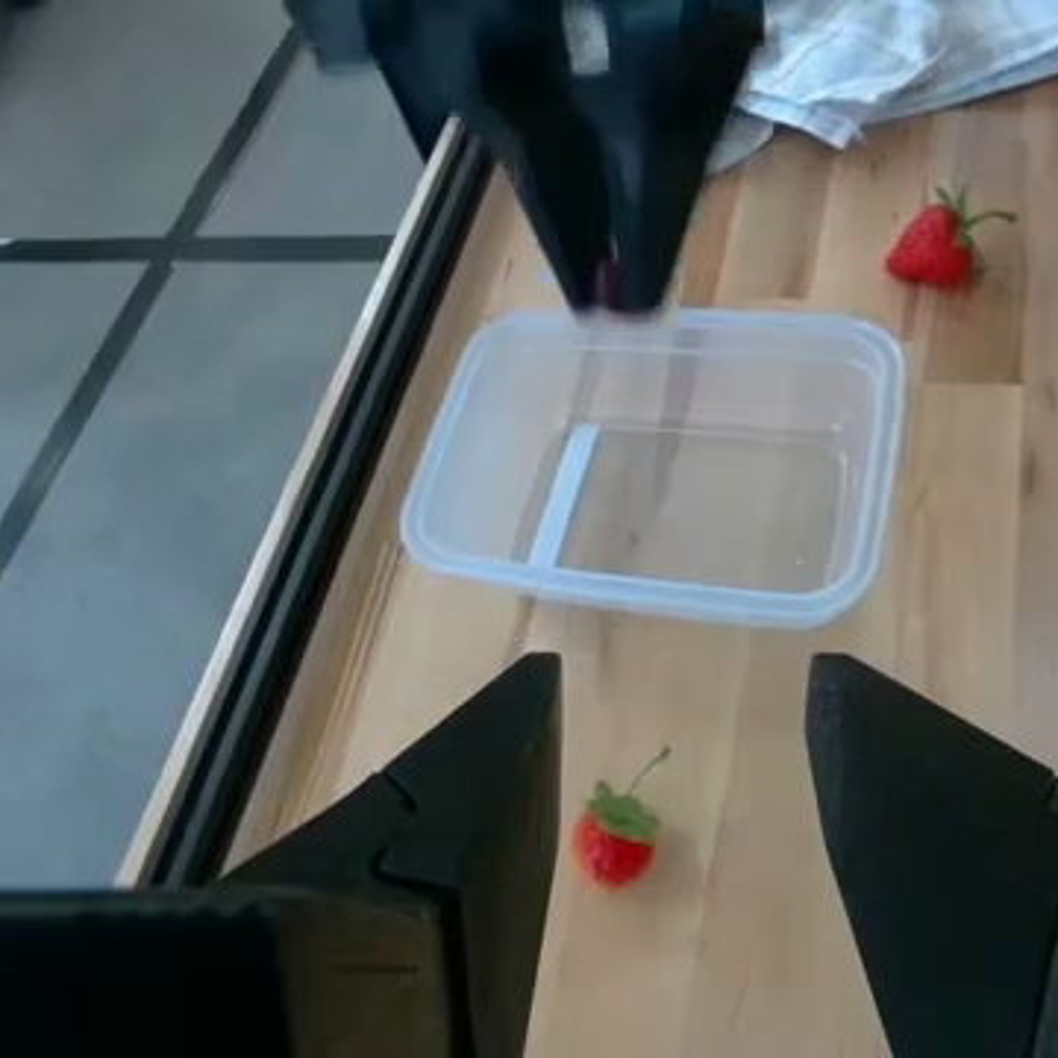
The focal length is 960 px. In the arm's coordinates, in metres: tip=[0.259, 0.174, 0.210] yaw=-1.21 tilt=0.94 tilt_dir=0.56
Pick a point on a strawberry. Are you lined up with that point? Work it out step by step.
Strawberry: pixel (609, 839)
Going straight down, the gripper lands at: (840, 973)
Offset right in the picture ≈ -0.069 m
Offset up in the picture ≈ 0.041 m
Picture right, in the arm's axes = (cos(yaw), sin(yaw)) = (cos(-1.21), sin(-1.21)) = (0.353, -0.936)
Picture up, in the arm's axes = (-sin(yaw), cos(yaw)) = (0.936, 0.353)
Move = offset right × picture right + offset up × picture up = -0.069 × (0.353, -0.936) + 0.041 × (0.936, 0.353) = (0.014, 0.079) m
New position = tip + move = (0.259, 0.174) + (0.014, 0.079) = (0.273, 0.253) m
Length of the move = √(0.014² + 0.079²) = 0.080 m
Lined up (within 0.02 m)? 0.080 ≥ 0.02, so no
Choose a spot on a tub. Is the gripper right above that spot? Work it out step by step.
Tub: pixel (668, 468)
Going straight down, the gripper lands at: (840, 973)
Offset right in the picture ≈ -0.047 m
Offset up in the picture ≈ 0.194 m
Picture right, in the arm's axes = (cos(yaw), sin(yaw)) = (cos(-1.21), sin(-1.21)) = (0.353, -0.936)
Picture up, in the arm's axes = (-sin(yaw), cos(yaw)) = (0.936, 0.353)
Move = offset right × picture right + offset up × picture up = -0.047 × (0.353, -0.936) + 0.194 × (0.936, 0.353) = (0.165, 0.112) m
New position = tip + move = (0.259, 0.174) + (0.165, 0.112) = (0.424, 0.286) m
Length of the move = √(0.165² + 0.112²) = 0.199 m
Lined up (within 0.02 m)? 0.199 ≥ 0.02, so no
